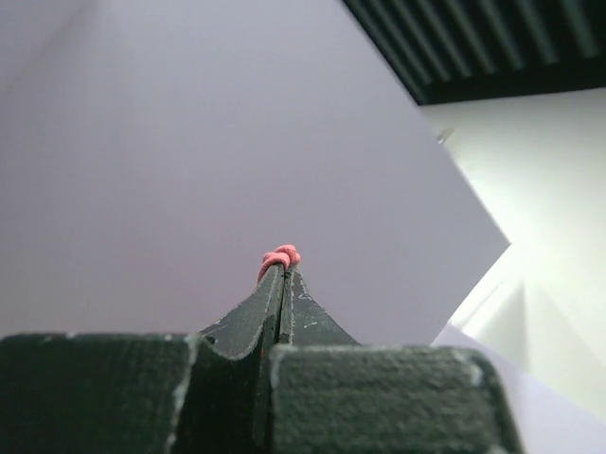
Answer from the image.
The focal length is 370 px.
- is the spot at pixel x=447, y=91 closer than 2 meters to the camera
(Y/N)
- N
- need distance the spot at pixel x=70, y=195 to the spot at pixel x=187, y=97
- 0.269 meters
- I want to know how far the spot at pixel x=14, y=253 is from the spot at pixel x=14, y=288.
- 0.067 meters
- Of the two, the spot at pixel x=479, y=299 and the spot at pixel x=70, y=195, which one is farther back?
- the spot at pixel x=479, y=299
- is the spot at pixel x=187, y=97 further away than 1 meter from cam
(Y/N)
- N
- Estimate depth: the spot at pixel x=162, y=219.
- 0.706 meters
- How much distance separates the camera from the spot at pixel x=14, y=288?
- 0.662 meters
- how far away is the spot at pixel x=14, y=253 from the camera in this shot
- 0.649 meters
